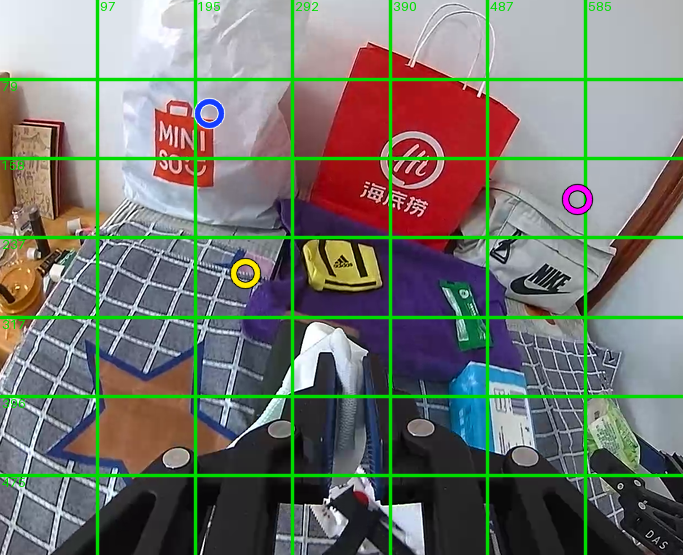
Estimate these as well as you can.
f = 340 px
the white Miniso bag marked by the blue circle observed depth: 0.300 m.
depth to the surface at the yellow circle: 0.406 m.
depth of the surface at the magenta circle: 0.572 m.
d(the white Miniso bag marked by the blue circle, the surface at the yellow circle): 0.194 m.
